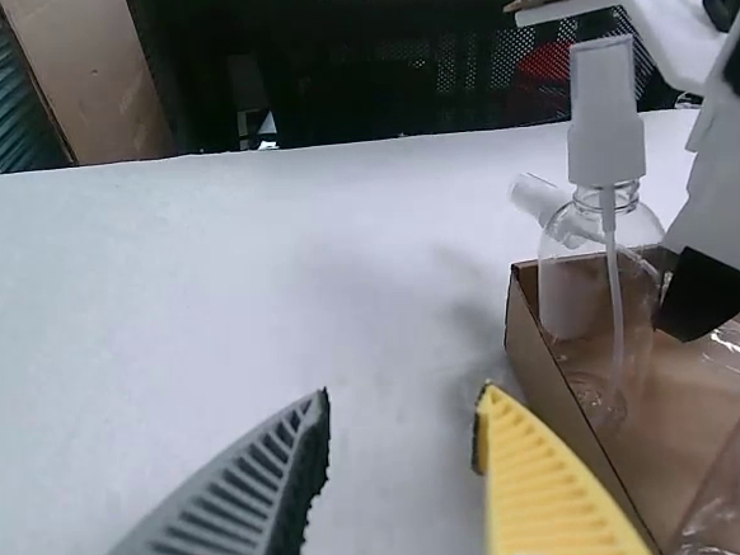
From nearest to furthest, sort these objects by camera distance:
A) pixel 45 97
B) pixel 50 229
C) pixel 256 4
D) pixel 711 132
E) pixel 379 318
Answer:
pixel 711 132
pixel 379 318
pixel 50 229
pixel 256 4
pixel 45 97

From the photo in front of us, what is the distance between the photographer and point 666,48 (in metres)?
0.17

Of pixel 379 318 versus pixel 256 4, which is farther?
pixel 256 4

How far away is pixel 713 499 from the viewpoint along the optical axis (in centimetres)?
21.9

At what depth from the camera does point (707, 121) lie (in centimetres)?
16.6

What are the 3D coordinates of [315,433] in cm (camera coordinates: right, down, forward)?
(-1.1, 3.1, 11.4)

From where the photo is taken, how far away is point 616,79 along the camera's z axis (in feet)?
0.56

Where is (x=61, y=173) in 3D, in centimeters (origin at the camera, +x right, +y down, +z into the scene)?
(-25.6, -8.6, 48.1)

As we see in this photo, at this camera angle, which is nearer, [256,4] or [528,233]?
[528,233]

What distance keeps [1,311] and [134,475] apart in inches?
6.53

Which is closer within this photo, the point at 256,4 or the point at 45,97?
the point at 256,4

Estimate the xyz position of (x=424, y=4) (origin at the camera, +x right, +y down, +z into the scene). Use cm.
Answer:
(5.8, -29.2, 62.1)

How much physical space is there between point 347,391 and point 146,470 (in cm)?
9.4

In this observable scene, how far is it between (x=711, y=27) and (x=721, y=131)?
33mm

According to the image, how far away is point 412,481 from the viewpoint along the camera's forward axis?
234 millimetres

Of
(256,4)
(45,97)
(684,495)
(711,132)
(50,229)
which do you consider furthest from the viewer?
(45,97)

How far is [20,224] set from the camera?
1.386 ft

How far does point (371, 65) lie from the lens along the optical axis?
0.67 meters

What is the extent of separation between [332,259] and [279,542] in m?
0.28

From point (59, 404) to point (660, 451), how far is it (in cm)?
27.8

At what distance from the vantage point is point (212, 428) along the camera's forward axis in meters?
0.26

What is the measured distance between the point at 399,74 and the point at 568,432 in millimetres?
554

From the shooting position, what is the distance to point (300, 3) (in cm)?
63.0
